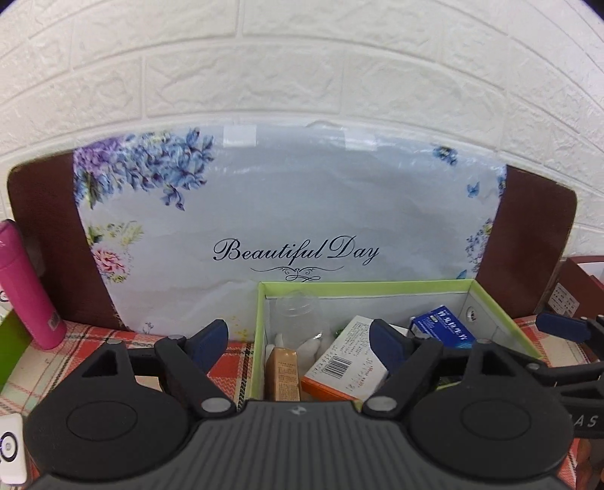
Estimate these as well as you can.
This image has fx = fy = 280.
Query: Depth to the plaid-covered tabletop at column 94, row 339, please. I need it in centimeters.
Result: Looks like 30.9 cm.
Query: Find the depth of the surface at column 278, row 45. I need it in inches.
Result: That's 7.9 in.
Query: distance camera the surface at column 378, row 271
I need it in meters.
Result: Around 0.305 m.
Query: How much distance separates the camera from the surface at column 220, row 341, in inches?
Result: Looks like 5.0 in.
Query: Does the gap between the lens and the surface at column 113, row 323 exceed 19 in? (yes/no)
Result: No.
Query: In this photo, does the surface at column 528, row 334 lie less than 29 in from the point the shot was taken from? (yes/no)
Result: Yes.
